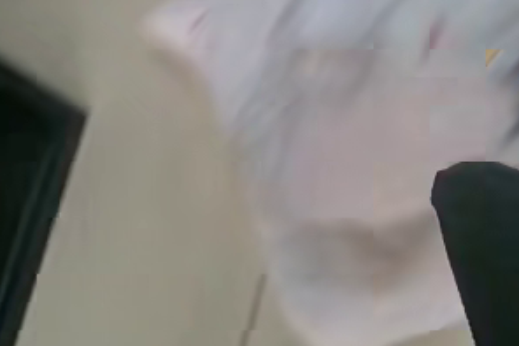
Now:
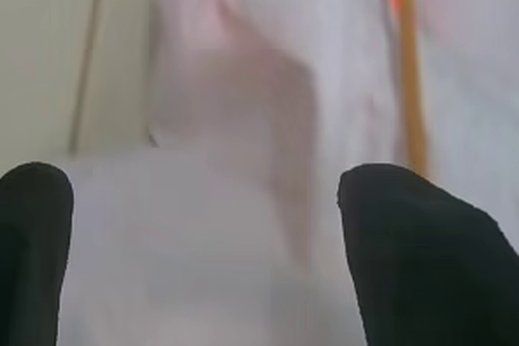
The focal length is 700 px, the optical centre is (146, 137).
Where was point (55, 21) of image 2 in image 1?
out of view
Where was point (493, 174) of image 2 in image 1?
out of view
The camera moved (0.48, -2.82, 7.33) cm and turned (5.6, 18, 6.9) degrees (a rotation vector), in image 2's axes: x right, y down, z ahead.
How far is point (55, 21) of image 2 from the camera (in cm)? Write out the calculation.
In image 1: out of view, so can't triangulate
Estimated depth ~ 32.6 cm
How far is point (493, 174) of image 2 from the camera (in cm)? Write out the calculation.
In image 1: out of view, so can't triangulate
Estimated depth ~ 22.5 cm
